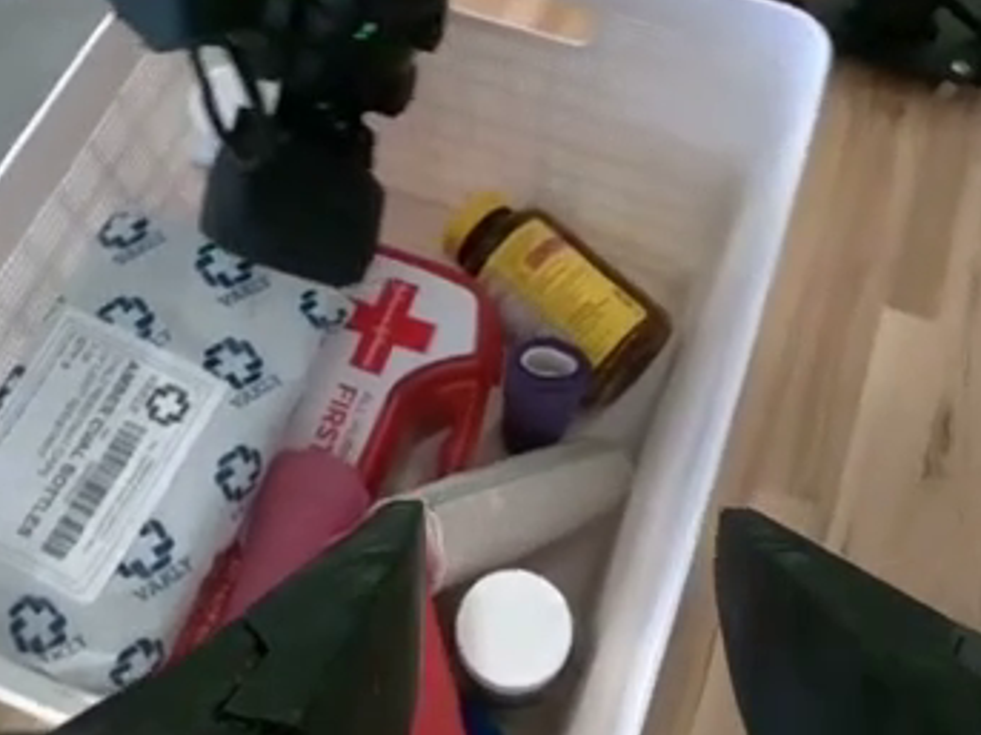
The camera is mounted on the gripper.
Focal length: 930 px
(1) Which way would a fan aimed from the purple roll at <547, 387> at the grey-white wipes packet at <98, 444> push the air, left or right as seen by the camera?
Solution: Left.
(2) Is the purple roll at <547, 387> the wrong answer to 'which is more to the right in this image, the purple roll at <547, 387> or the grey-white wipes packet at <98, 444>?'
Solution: No.
